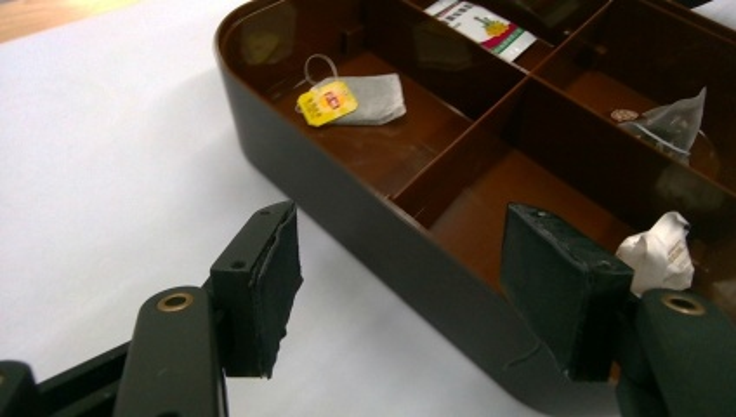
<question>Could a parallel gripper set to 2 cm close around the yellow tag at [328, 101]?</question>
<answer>Nope</answer>
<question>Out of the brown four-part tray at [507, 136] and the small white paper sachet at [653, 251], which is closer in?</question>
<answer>The small white paper sachet</answer>
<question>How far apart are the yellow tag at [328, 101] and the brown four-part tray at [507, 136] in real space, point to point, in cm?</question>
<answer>11.3 cm</answer>
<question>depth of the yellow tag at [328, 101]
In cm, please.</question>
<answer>23.2 cm</answer>
